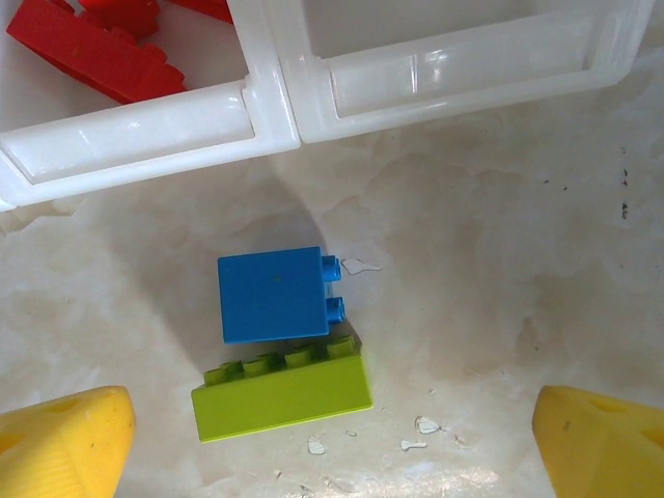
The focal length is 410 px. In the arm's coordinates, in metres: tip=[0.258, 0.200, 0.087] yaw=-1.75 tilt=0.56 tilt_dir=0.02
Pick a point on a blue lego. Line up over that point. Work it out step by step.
Blue lego: pixel (277, 298)
Where the gripper would land: (351, 368)
Error right in the picture ≈ -0.027 m
Error up in the picture ≈ 0.025 m
Picture right, in the arm's axes = (cos(yaw), sin(yaw)) = (cos(-1.75), sin(-1.75)) = (-0.178, -0.984)
Picture up, in the arm's axes = (-sin(yaw), cos(yaw)) = (0.984, -0.178)
Move = error right × picture right + error up × picture up = -0.027 × (-0.178, -0.984) + 0.025 × (0.984, -0.178) = (0.029, 0.022) m
New position = tip + move = (0.258, 0.200) + (0.029, 0.022) = (0.287, 0.222) m
Length of the move = √(0.029² + 0.022²) = 0.036 m
Lined up already (within 0.02 m)? 0.036 ≥ 0.02, so no
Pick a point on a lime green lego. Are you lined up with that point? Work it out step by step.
Lime green lego: pixel (273, 391)
Where the gripper would land: (351, 368)
Error right in the picture ≈ -0.028 m
Error up in the picture ≈ -0.008 m
Picture right, in the arm's axes = (cos(yaw), sin(yaw)) = (cos(-1.75), sin(-1.75)) = (-0.178, -0.984)
Picture up, in the arm's axes = (-sin(yaw), cos(yaw)) = (0.984, -0.178)
Move = error right × picture right + error up × picture up = -0.028 × (-0.178, -0.984) + (-0.008) × (0.984, -0.178) = (-0.003, 0.029) m
New position = tip + move = (0.258, 0.200) + (-0.003, 0.029) = (0.255, 0.229) m
Length of the move = √((-0.003)² + 0.029²) = 0.029 m
Lined up (within 0.02 m)? 0.029 ≥ 0.02, so no
